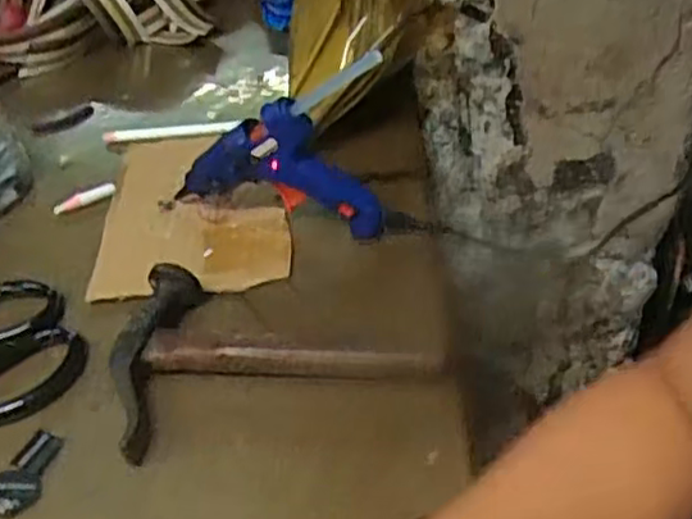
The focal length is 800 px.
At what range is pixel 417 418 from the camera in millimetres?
421

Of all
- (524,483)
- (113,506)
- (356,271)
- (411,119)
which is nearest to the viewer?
(524,483)

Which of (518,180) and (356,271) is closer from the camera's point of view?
(356,271)

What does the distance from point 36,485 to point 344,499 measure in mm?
159

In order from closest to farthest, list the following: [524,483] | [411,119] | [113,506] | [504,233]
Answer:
[524,483], [113,506], [411,119], [504,233]

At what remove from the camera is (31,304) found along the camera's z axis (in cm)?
50.9

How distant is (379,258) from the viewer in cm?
53.2

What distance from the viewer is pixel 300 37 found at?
0.64m

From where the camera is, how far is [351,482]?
407 millimetres

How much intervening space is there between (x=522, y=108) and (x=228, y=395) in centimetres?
28.9

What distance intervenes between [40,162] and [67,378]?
0.734 feet

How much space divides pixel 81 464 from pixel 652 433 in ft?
0.95

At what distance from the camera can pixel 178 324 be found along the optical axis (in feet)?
1.54

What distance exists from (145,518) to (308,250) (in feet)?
0.65

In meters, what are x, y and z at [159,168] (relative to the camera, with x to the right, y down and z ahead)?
(-0.138, -0.068, 0.602)

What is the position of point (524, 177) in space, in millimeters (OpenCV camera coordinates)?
(138, -63, 613)

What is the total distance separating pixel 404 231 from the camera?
53.9 cm

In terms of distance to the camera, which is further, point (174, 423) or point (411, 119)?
point (411, 119)

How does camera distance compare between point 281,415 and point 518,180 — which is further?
point 518,180

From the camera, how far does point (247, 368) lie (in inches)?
17.68

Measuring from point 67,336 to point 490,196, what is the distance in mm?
332

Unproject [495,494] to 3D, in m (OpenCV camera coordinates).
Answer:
(0.057, 0.089, 0.302)

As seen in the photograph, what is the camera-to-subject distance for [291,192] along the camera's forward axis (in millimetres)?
535
